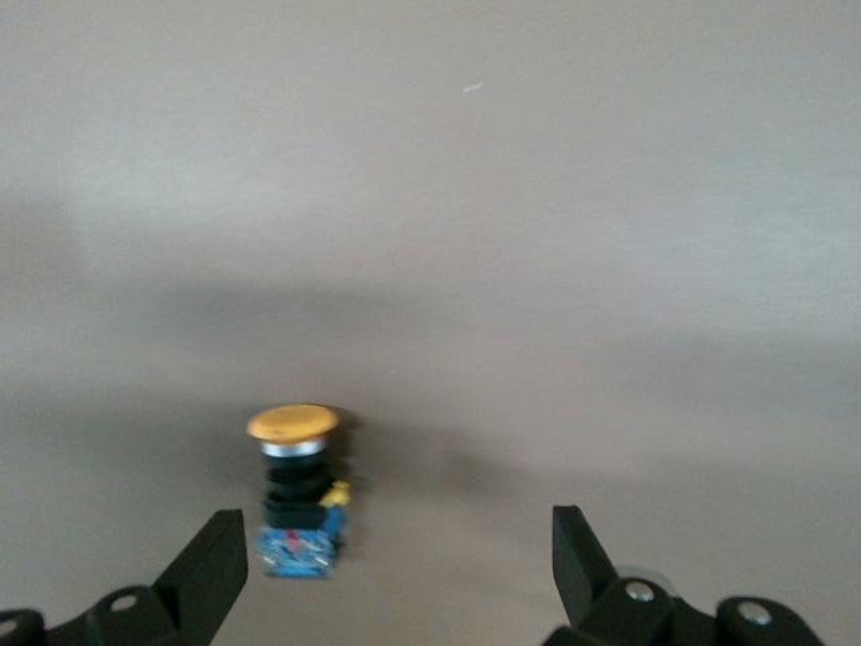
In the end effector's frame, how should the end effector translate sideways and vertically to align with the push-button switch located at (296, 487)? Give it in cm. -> left 5.1, then down 2.3
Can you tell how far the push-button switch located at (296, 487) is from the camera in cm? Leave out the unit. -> 23.7
